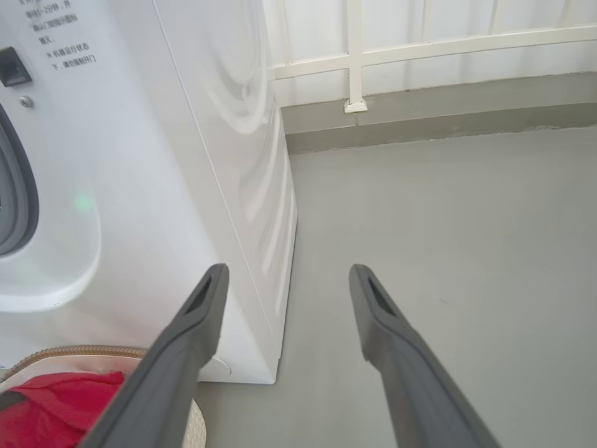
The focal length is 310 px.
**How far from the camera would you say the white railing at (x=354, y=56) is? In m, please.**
0.873 meters

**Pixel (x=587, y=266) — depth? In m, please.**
0.547 meters

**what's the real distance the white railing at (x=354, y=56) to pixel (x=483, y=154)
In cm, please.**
45.5 centimeters

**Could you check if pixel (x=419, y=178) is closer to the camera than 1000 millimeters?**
yes

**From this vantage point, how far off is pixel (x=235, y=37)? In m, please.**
0.319 meters

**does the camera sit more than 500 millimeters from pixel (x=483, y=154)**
yes

